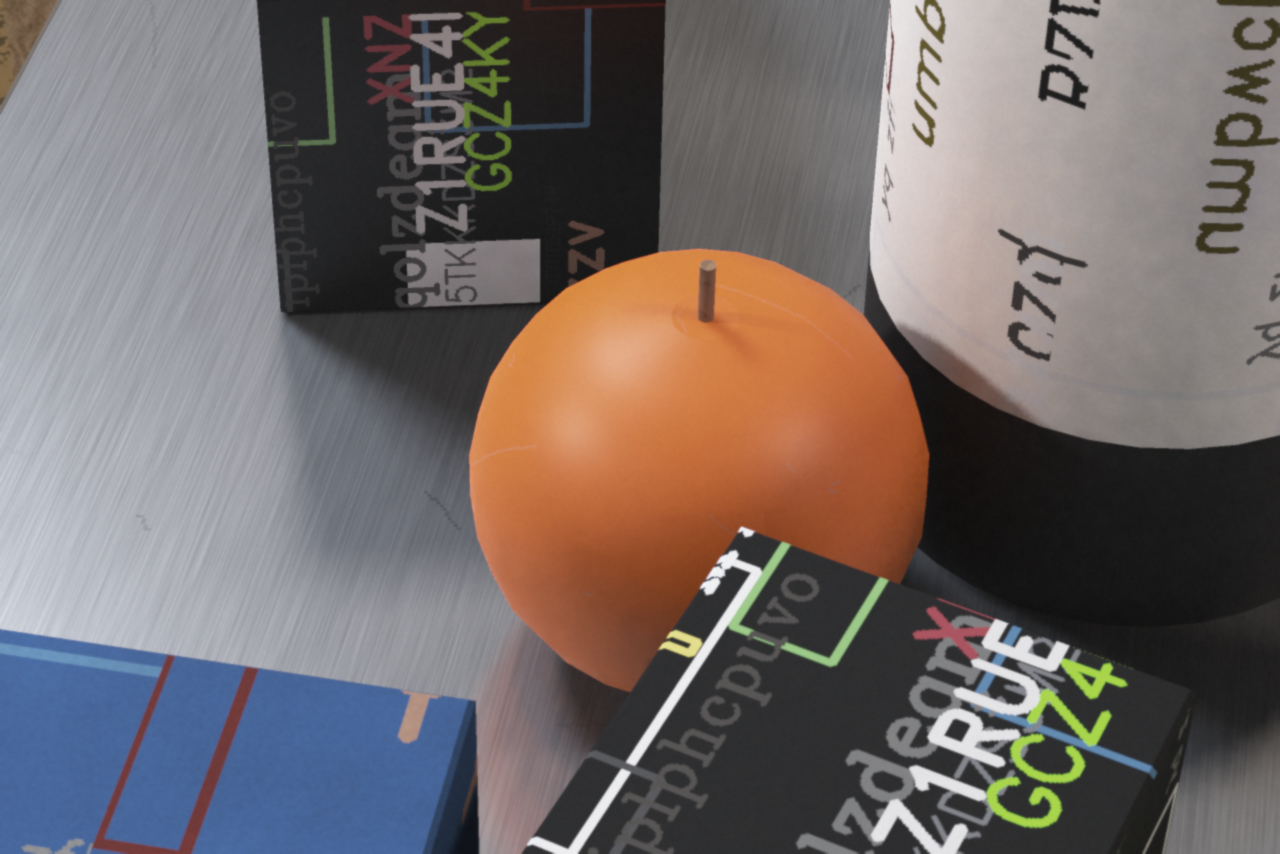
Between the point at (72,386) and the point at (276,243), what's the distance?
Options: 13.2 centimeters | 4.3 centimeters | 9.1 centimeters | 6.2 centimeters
4.3 centimeters
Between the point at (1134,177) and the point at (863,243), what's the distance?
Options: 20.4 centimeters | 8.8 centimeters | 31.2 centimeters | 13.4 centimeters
13.4 centimeters
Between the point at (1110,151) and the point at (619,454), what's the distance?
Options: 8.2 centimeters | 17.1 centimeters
8.2 centimeters
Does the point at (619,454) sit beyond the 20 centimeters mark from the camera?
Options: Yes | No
Yes
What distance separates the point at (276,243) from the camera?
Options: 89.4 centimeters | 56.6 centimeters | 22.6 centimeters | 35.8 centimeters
56.6 centimeters
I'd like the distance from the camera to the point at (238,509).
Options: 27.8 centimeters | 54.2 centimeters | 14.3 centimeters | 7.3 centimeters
54.2 centimeters
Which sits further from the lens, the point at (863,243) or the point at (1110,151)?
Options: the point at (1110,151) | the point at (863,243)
the point at (863,243)
